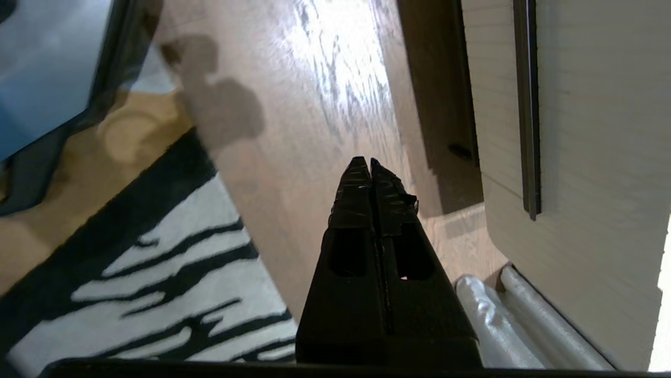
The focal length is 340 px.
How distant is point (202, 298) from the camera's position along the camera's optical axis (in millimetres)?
712

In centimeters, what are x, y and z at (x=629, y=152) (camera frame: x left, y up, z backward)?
(-25.9, 3.3, -29.5)

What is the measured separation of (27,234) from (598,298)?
2.904 feet

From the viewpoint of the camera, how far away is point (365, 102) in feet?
2.037

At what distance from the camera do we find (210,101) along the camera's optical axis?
571 mm

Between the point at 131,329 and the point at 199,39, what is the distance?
1.969 ft

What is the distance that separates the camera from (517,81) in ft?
1.330

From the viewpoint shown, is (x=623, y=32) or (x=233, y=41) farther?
(x=233, y=41)

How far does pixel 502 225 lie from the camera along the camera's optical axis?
565 mm

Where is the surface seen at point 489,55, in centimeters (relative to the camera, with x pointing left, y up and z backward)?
(-20.4, 17.9, -44.6)

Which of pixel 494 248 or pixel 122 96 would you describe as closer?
pixel 122 96

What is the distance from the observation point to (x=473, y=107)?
544mm

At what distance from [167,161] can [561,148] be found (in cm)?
59.2

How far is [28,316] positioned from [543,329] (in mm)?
1057

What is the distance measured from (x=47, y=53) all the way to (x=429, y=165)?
60.4 centimetres

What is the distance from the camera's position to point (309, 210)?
687mm

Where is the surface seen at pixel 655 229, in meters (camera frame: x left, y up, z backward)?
(-0.283, -0.035, -0.296)

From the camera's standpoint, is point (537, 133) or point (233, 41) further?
point (233, 41)

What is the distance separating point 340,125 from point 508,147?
0.290 meters

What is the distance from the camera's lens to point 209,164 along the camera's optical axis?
610mm

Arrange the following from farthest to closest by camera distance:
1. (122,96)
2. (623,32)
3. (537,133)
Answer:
(122,96)
(537,133)
(623,32)

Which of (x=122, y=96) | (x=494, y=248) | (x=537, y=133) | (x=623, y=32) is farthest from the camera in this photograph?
(x=494, y=248)

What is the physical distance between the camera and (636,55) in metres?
0.261
